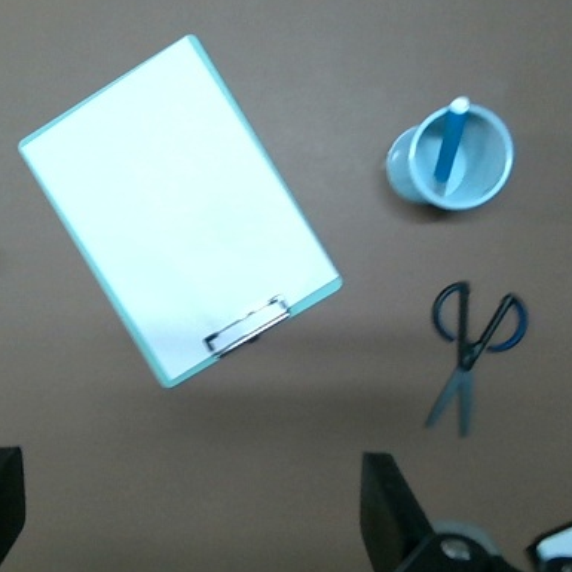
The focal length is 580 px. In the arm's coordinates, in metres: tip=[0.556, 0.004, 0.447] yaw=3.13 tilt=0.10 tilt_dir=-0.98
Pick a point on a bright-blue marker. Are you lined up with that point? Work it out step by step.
Bright-blue marker: at (458, 109)
Spot straight below the gripper: (245, 298)
Gap right in the image ~ 0.183 m
Gap up in the image ~ 0.170 m
Image right, in the arm's axes = (cos(yaw), sin(yaw)) = (cos(3.13), sin(3.13)) = (-1.000, 0.012)
Image up, in the arm's axes = (-sin(yaw), cos(yaw)) = (-0.012, -1.000)
Move = gap right * image right + gap up * image up = 0.183 * (-1.000, 0.012) + 0.170 * (-0.012, -1.000) = (-0.185, -0.168) m
Target = tip + move = (0.556, 0.004) + (-0.185, -0.168) = (0.371, -0.164) m
Length of the move = sqrt((-0.185)**2 + (-0.168)**2) = 0.250 m
Lined up (within 0.02 m)? 0.250 >= 0.02, so no
